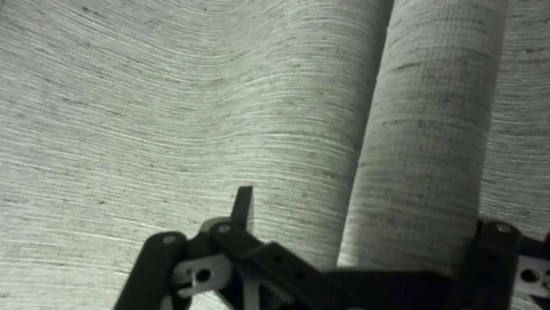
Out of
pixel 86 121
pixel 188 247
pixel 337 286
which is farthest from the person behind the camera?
pixel 86 121

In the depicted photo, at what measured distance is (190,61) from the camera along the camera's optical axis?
0.316 metres

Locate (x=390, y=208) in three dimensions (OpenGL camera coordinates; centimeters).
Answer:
(4.2, -1.9, -11.6)

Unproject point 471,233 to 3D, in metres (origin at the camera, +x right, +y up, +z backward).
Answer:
(0.069, -0.027, -0.112)

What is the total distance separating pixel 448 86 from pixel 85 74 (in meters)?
0.330

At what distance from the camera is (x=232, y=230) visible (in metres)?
0.115

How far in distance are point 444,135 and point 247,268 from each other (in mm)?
84

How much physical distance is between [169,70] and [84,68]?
0.280ft

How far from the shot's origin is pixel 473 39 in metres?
0.122

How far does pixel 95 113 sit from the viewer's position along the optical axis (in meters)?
0.318

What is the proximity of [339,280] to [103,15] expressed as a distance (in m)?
0.349

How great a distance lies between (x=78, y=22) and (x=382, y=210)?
0.345 metres

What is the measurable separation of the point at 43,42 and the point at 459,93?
0.366 metres

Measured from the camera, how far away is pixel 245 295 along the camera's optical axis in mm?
98

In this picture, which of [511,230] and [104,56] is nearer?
[511,230]

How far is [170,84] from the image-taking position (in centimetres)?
32.1

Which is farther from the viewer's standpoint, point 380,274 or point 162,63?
point 162,63

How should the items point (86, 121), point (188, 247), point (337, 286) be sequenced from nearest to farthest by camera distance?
point (337, 286) → point (188, 247) → point (86, 121)

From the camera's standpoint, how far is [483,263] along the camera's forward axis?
0.089 meters

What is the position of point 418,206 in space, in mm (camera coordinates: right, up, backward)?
(50, -18, -112)

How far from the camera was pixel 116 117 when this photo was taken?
12.63 inches

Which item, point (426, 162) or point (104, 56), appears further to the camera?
point (104, 56)

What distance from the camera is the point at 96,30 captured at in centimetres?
31.8
